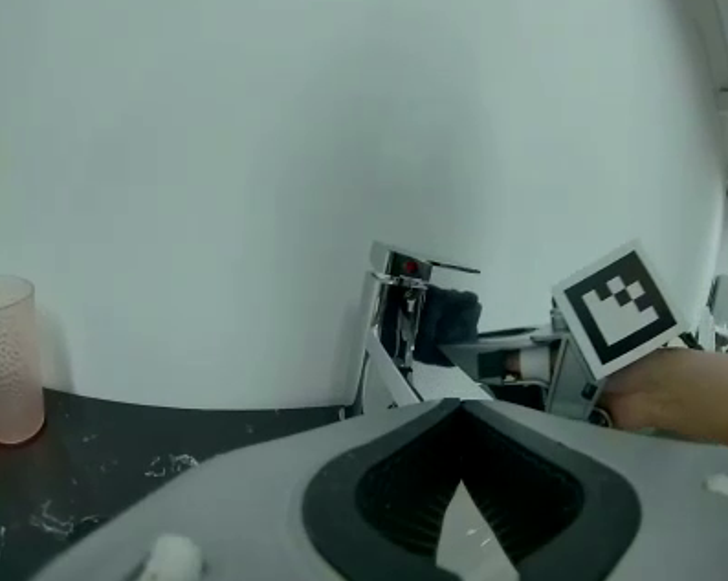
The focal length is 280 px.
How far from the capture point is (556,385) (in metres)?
0.145

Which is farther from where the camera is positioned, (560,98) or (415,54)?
(560,98)

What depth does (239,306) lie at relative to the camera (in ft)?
0.808

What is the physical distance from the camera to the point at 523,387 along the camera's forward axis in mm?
199

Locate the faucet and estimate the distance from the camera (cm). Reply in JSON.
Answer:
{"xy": [408, 308], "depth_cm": 21.1}

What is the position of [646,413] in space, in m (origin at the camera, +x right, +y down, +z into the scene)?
(0.178, 0.090, 0.114)

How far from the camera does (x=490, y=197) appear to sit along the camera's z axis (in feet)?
0.977

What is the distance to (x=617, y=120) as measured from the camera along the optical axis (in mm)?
342

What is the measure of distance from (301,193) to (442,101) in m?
0.176

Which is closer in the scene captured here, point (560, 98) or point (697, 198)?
point (560, 98)

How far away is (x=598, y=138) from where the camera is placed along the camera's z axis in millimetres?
336

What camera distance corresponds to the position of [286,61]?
0.197 meters

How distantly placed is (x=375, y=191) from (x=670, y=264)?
4.045 ft

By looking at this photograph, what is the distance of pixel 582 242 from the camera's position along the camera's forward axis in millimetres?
382

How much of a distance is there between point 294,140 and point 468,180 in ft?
0.617

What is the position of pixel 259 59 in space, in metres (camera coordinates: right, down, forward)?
(-0.099, -0.182, 0.190)

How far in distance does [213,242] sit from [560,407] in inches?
11.18

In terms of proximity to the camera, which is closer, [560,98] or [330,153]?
[330,153]
